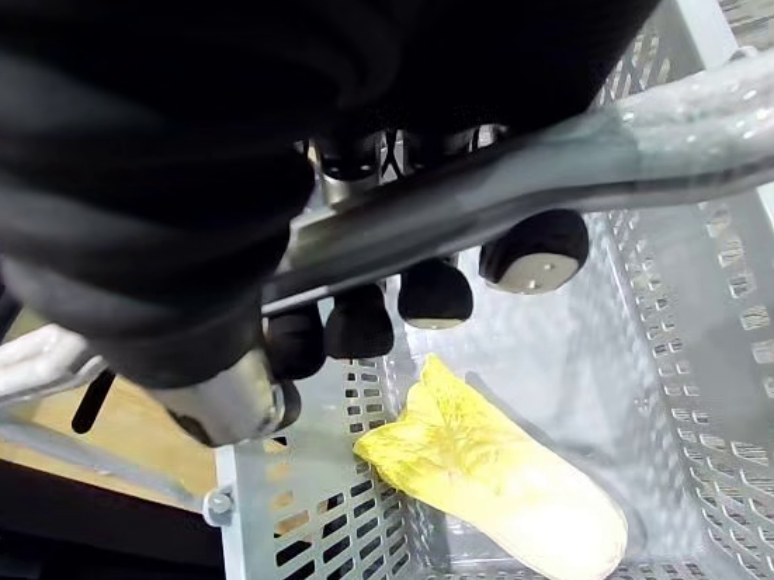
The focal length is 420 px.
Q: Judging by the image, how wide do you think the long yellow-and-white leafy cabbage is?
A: 0.072 m
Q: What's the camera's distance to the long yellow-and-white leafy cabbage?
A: 0.287 m
